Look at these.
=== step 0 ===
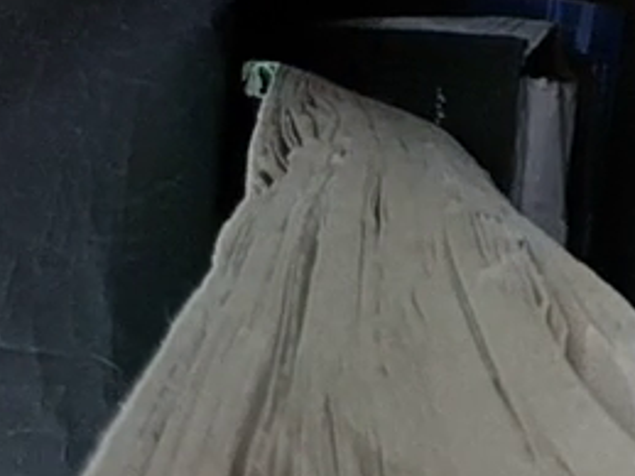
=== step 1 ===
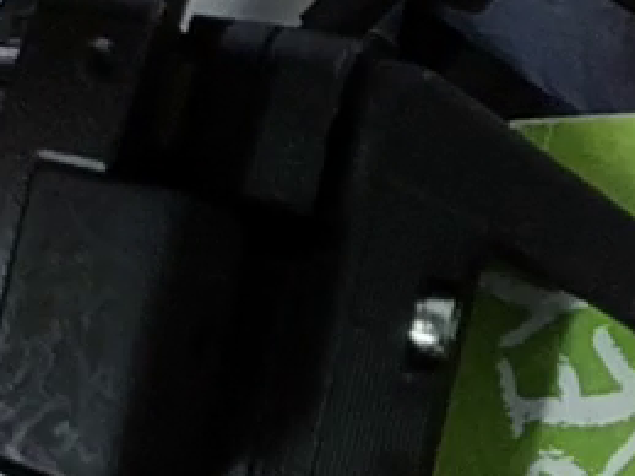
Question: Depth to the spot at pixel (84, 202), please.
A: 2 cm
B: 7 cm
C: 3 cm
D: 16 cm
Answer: B

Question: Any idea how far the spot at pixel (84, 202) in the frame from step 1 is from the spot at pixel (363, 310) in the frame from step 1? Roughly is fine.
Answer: 3 cm

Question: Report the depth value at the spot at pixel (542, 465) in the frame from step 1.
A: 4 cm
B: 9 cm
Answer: B

